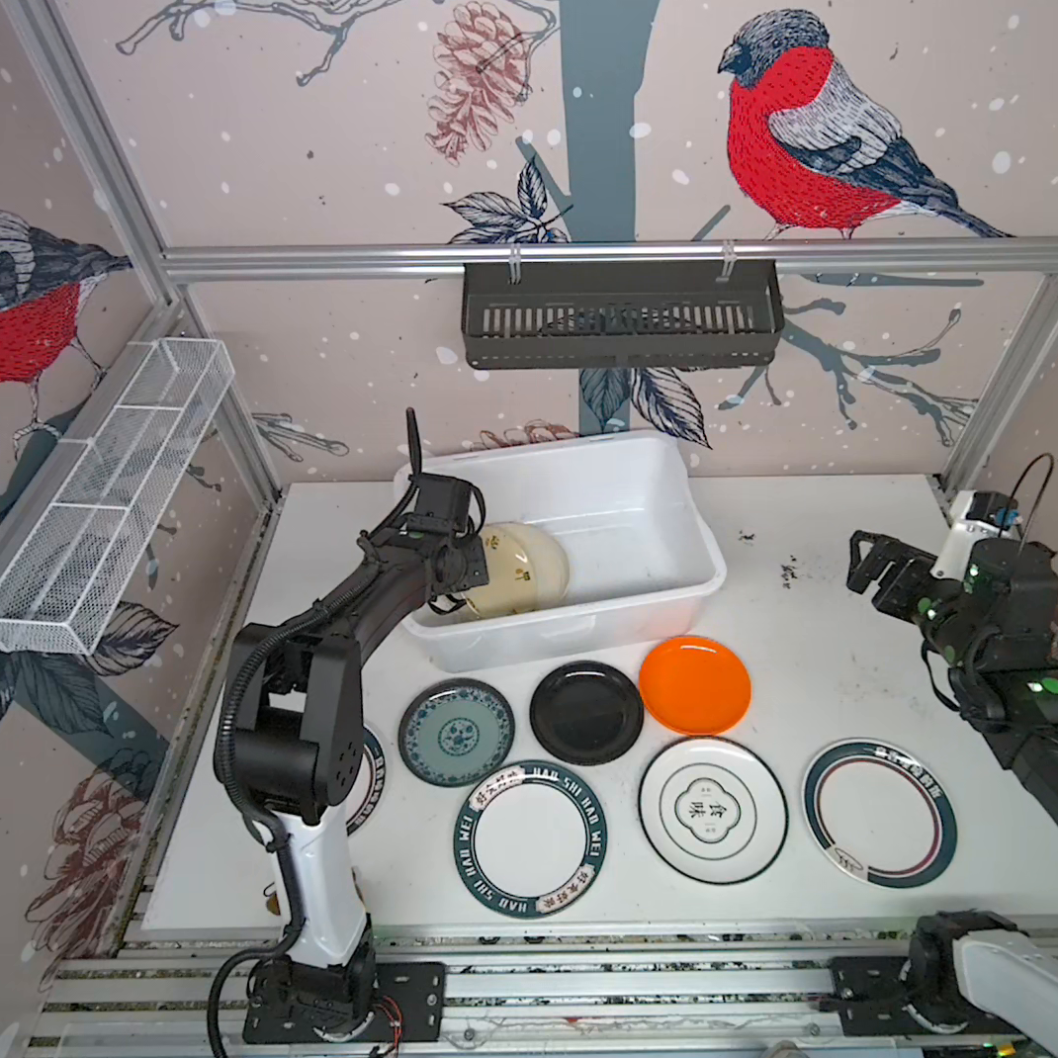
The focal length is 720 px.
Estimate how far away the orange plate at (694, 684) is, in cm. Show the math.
Endpoints: (653, 644), (734, 725)
Physical size ≈ 15.5 cm
Size in the image = √((734 - 653)² + (725 - 644)²) = 115 px
Depth = focal length × physical size / size in the image = 720 × 15.5 / 115 = 97.0 cm
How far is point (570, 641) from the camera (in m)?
1.05
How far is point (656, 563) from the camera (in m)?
1.13
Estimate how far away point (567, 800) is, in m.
0.89
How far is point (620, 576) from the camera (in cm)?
111.7
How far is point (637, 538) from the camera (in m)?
1.18
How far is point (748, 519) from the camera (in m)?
1.22
